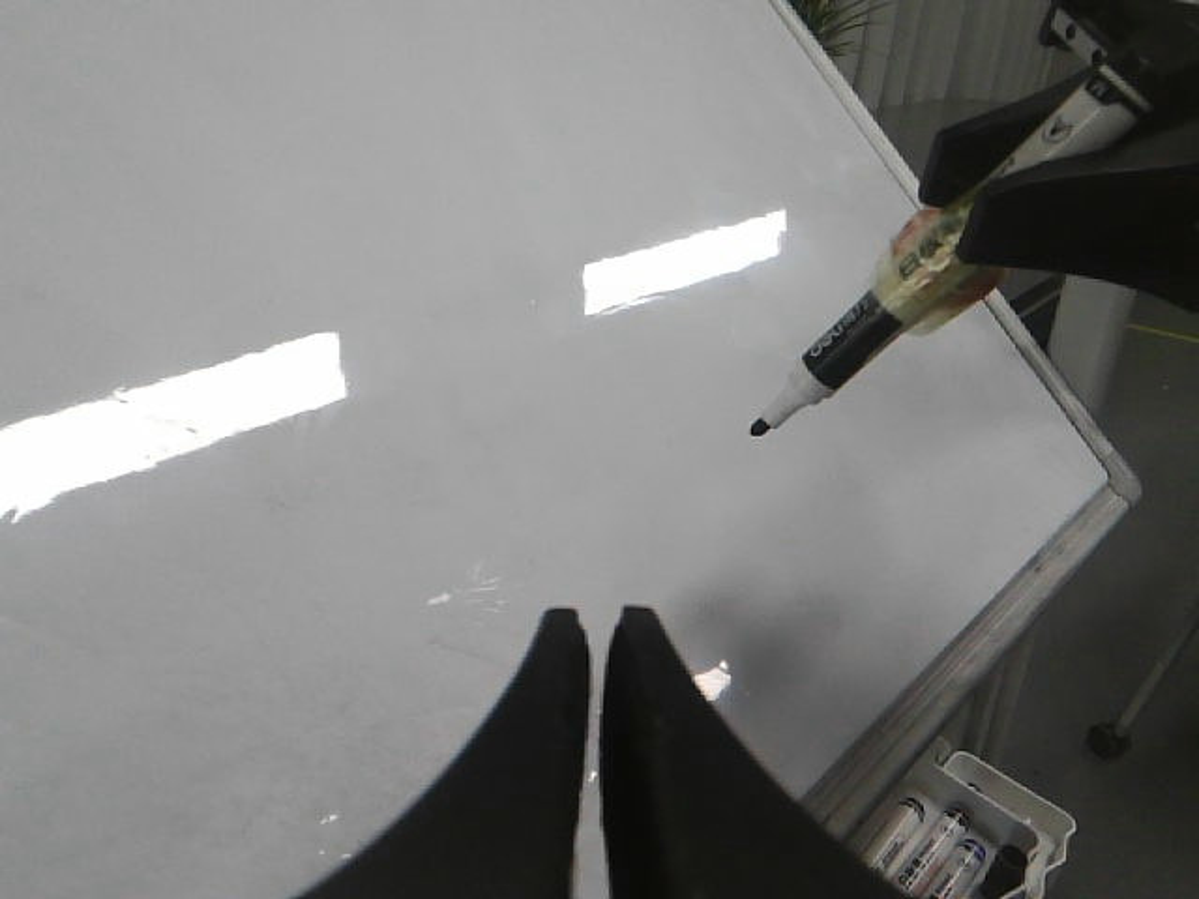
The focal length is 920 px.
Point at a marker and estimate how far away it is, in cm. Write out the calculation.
Location: (926, 285)
Endpoints: (909, 219), (976, 300)
Apparent size = √((976 − 909)² + (300 − 219)²) = 105 px
Physical size ≈ 2.8 cm
Distance = focal length × physical size ÷ apparent size = 920 × 2.8 ÷ 105 = 24.5 cm
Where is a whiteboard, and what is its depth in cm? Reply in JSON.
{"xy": [334, 422], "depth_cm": 29.0}
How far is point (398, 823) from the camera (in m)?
0.069
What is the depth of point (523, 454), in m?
0.324
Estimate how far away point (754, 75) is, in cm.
51.8
